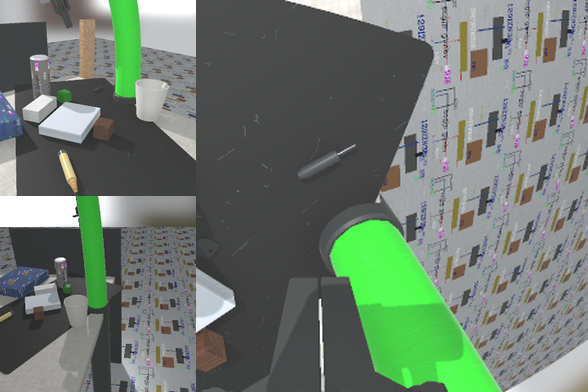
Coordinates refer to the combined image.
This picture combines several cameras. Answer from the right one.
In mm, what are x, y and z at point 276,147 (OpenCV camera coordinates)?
(-95, -40, 307)

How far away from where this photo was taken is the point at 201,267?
0.34 metres

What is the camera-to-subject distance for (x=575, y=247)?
8.576 feet

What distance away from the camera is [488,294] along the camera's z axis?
238.5 cm

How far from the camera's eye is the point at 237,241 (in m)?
0.35

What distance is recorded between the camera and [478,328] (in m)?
2.66

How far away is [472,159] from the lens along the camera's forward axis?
1.58 metres

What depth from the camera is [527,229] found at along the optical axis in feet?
6.96

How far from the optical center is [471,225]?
6.066ft

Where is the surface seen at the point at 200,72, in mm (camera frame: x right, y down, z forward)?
(-137, -90, 243)

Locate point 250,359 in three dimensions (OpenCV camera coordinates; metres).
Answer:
(-0.185, 0.228, 0.470)

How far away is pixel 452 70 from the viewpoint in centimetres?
129.0
